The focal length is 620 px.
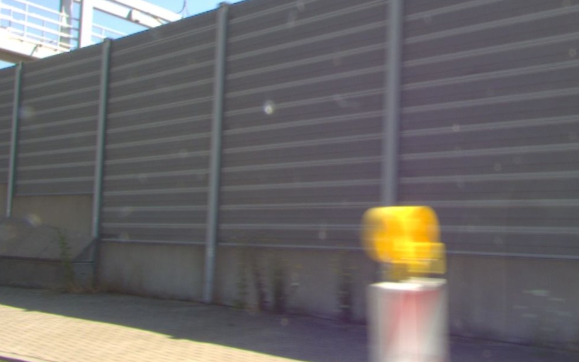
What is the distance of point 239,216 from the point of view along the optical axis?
37.1ft

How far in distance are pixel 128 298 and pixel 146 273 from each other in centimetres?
59

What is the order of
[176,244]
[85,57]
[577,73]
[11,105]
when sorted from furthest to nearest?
1. [11,105]
2. [85,57]
3. [176,244]
4. [577,73]

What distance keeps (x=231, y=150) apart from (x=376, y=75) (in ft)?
11.2

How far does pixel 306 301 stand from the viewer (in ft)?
32.4

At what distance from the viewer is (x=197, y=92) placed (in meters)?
12.5

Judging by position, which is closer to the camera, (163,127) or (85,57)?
(163,127)

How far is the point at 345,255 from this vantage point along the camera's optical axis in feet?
30.4

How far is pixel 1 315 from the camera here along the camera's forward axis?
10833 mm

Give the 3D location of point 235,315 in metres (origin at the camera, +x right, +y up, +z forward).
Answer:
(-0.84, -2.10, 10.29)

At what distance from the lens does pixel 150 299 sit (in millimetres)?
12819

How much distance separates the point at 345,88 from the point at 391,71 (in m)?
0.98

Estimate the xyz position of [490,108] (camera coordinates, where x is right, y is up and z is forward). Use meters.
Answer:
(2.66, 0.93, 7.92)

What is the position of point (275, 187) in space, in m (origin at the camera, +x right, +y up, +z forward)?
(-0.21, -0.11, 10.75)

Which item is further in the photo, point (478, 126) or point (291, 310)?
point (291, 310)

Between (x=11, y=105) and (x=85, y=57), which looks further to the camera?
(x=11, y=105)

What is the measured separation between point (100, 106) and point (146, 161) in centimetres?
238

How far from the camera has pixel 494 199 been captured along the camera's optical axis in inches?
306

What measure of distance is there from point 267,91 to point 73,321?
4.67 m

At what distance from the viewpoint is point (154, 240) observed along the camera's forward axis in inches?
517

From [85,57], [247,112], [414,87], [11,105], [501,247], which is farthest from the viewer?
[11,105]

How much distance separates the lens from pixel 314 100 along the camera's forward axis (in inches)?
405

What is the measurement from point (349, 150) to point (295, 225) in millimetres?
1599
